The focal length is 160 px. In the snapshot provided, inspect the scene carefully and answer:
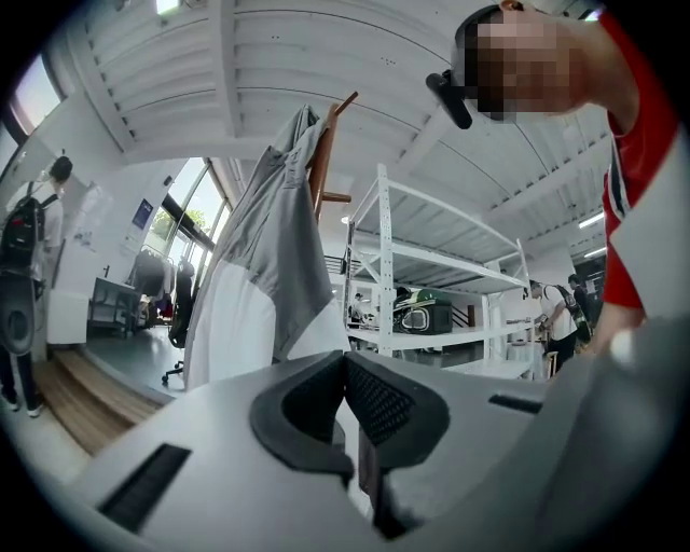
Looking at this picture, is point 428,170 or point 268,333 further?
point 428,170

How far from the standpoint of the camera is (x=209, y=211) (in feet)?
12.16

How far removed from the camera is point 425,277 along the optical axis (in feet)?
3.99

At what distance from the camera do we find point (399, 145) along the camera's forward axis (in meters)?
1.47

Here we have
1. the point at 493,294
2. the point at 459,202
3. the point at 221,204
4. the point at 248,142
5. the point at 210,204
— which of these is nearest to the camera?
the point at 248,142

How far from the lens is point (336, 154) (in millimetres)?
1467

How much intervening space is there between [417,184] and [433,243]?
0.95 m

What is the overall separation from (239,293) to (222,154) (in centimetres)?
216.6

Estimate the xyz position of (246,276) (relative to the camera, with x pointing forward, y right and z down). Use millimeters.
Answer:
(132, -86, 2)

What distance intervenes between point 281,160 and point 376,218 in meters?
1.08

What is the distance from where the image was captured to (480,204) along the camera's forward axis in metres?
2.10

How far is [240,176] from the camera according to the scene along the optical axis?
12.736 ft

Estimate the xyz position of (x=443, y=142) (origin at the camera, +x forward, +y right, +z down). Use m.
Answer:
(1.314, 1.095, -1.445)

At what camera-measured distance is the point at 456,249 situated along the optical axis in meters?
1.57

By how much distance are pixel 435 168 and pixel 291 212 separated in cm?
234.0

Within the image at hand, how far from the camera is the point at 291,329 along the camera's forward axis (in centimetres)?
14.2

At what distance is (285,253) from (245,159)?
205.5 cm

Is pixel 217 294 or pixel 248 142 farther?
pixel 248 142

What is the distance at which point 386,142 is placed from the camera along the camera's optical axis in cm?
146.5

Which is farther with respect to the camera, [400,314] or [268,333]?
[400,314]

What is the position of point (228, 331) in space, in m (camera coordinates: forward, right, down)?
(0.119, -0.100, 0.049)

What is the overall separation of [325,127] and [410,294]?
34.72 inches

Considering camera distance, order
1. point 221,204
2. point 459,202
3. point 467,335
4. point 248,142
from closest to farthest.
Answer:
point 467,335 < point 248,142 < point 459,202 < point 221,204
